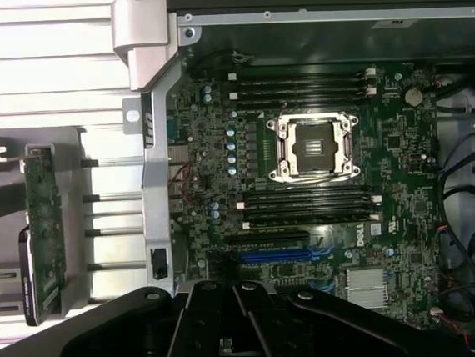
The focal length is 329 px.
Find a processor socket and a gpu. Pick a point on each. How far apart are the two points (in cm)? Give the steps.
Processor socket: pixel (312, 147), depth ≈ 35.7 cm
Gpu: pixel (44, 232), depth ≈ 31.0 cm
Offset in the image plane ≈ 28.2 cm
Depth offset = 35.7 - 31.0 = 4.7 cm
Distance = sqrt(offset in the image plane^2 + depth offset^2) = sqrt(28.2^2 + 4.7^2) = 28.6 cm
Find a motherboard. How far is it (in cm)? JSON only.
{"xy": [216, 137], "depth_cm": 35.5}
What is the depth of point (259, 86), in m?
0.35
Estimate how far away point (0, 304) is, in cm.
34.6
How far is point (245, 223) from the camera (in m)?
0.34
